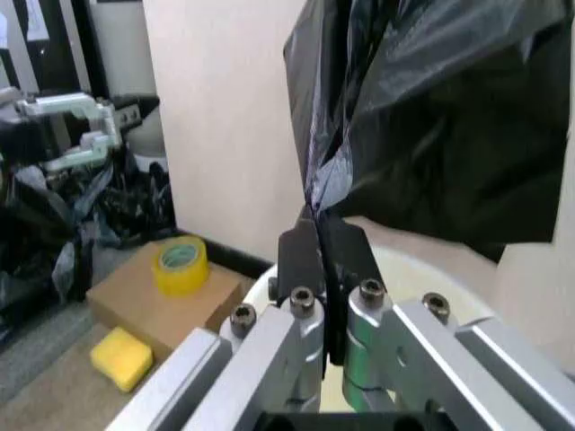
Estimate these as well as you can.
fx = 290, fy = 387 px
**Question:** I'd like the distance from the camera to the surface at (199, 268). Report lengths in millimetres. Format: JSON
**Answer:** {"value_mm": 657}

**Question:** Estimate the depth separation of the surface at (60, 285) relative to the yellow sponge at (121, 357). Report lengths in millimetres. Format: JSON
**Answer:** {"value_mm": 89}

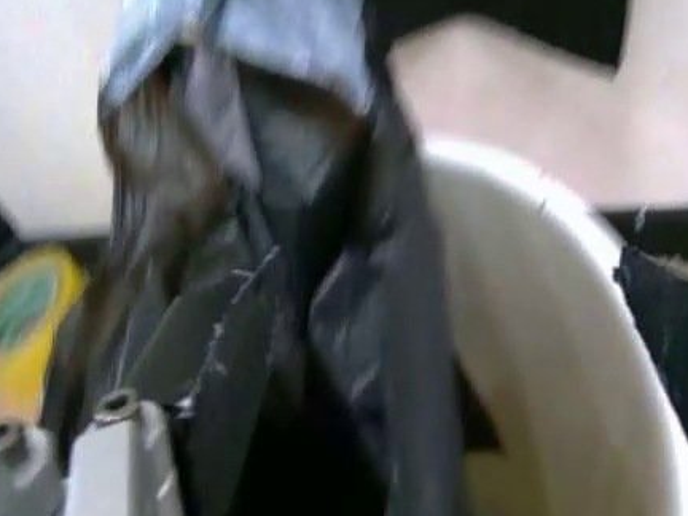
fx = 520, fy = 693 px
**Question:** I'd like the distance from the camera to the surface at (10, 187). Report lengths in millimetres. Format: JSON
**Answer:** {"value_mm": 705}

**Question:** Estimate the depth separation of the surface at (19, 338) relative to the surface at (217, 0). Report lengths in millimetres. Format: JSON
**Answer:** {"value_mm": 342}

